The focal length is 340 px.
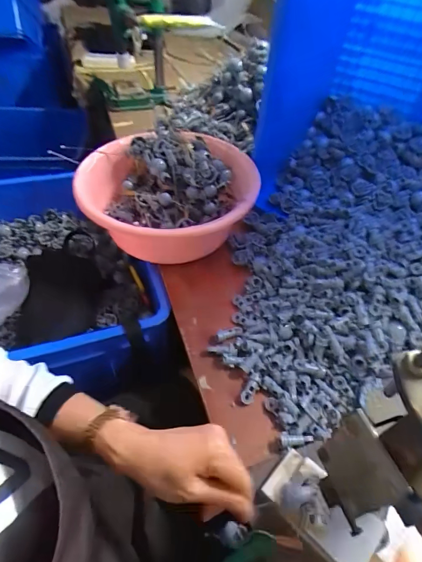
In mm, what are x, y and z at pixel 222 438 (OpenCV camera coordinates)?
(10, 141, 308)

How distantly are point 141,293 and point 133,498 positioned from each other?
0.399m

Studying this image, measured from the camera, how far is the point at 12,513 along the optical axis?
8.84 inches

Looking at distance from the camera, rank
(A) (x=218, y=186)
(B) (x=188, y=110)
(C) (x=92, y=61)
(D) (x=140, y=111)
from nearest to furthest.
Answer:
(A) (x=218, y=186) < (B) (x=188, y=110) < (D) (x=140, y=111) < (C) (x=92, y=61)

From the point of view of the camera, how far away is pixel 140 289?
0.748m

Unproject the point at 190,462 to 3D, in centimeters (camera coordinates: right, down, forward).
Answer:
(-1.7, 15.4, 29.2)

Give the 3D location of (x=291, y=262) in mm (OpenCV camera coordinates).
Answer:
(139, -32, 592)

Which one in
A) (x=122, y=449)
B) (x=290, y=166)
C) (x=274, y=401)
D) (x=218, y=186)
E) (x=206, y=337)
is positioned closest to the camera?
(x=122, y=449)

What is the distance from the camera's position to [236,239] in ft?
2.267

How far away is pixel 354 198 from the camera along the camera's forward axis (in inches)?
27.92

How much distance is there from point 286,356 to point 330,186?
1.461ft

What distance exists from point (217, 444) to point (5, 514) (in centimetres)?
16.0

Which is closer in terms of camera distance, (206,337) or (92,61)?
(206,337)

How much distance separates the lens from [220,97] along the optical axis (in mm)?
1039

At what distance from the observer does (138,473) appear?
29.9 cm

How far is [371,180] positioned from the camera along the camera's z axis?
0.739 meters

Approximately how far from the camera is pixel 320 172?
808 millimetres

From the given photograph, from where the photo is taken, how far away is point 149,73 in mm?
1583

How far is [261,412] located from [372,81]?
0.848 meters

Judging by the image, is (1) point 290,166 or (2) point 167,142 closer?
(2) point 167,142

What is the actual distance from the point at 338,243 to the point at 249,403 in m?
0.317

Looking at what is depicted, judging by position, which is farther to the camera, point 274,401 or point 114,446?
point 274,401

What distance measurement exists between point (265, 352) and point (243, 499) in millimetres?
231
